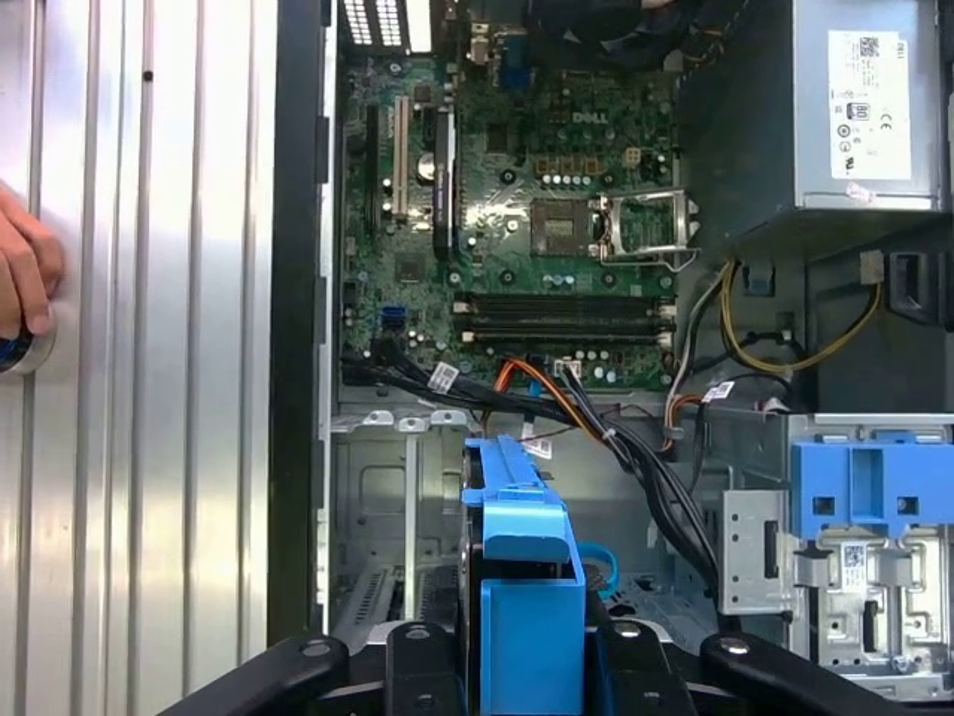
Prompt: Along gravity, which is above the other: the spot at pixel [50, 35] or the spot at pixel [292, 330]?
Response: spot at pixel [292, 330]

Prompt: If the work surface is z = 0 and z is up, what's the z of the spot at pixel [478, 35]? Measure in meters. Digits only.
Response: 0.042

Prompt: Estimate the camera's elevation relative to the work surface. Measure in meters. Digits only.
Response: 0.444

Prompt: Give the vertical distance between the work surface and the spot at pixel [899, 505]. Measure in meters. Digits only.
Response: 0.160

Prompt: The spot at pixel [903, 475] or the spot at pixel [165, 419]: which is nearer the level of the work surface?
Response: spot at pixel [165, 419]

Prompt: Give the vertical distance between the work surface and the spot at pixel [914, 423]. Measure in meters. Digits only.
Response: 0.159

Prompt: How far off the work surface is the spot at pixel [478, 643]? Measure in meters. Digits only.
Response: 0.328

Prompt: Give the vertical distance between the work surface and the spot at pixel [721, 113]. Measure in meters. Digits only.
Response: 0.073

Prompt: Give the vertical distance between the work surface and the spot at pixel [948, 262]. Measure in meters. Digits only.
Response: 0.156

